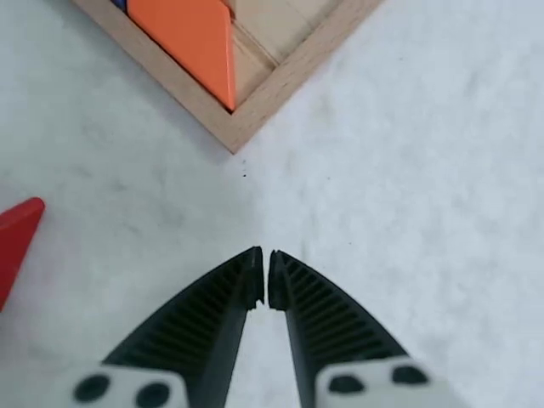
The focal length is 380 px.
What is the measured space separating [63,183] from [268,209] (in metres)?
0.078

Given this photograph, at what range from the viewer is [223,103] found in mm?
135

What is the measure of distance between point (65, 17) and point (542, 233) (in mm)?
200

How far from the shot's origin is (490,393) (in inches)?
6.17

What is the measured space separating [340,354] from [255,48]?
0.106 m

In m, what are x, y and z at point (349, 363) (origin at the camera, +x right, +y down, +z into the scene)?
(0.017, 0.034, 0.081)

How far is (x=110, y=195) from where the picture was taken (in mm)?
148

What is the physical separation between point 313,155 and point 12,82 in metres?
0.116

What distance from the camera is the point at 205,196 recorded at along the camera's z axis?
14.8cm

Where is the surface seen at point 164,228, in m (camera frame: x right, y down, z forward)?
(-0.040, 0.011, 0.149)

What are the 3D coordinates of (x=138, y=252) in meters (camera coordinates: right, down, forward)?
(-0.050, 0.021, 0.150)

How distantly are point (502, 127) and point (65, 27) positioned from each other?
16.8 centimetres

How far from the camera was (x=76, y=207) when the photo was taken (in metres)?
0.148

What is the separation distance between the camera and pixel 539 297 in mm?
154

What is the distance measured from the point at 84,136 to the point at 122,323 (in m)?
0.074

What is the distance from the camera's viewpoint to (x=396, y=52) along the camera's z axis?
0.145 meters

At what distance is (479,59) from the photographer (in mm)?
145

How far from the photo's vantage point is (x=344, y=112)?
0.480 feet
